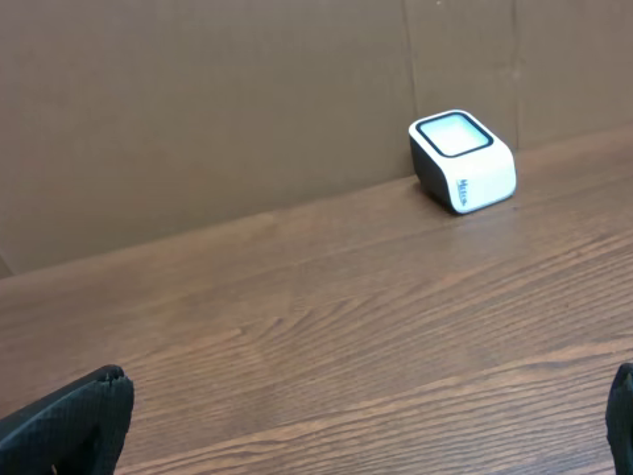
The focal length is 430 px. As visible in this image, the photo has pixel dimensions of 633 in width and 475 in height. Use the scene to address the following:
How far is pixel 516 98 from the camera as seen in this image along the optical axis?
58.6 cm

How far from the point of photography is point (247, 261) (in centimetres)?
52.4

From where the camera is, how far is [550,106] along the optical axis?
1.942ft

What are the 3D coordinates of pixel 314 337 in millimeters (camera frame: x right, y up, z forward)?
(-1, -87, 377)

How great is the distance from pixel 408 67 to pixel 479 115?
0.414ft

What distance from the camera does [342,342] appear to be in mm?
363

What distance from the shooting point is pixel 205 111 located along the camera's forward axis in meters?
0.589

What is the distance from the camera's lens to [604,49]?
1.827ft

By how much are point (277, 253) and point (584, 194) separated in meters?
0.365

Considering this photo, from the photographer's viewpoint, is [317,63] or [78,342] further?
[317,63]

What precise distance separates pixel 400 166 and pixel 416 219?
14.4 cm

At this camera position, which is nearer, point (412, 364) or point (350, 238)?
point (412, 364)

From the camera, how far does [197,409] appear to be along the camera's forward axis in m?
0.341

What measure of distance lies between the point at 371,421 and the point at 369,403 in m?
0.016

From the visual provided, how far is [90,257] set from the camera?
25.77 inches

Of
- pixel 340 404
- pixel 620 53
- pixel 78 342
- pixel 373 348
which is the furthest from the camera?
pixel 620 53

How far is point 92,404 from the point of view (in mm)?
86

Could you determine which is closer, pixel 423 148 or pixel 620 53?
pixel 423 148

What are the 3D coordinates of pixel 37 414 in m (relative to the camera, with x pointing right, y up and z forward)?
(-0.045, -0.029, 0.074)

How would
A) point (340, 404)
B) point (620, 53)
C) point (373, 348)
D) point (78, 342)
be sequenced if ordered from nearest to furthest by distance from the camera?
point (340, 404)
point (373, 348)
point (78, 342)
point (620, 53)

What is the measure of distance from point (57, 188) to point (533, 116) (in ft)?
2.258

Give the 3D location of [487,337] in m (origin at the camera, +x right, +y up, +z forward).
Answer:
(0.134, -0.078, 0.323)

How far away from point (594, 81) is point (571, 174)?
17.9cm
